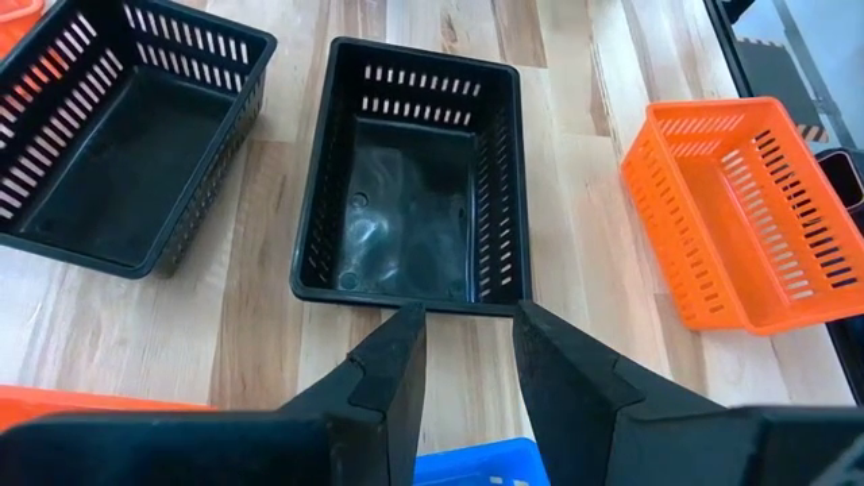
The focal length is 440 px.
Determine if the black basket seen at x=412, y=235 sits right or left of the orange basket seen at x=753, y=235 in the picture.
left
If the gripper travels 0.1 meters the way it's pointing, do its fingertips stop short of the point level with the orange basket seen at x=753, y=235?
yes
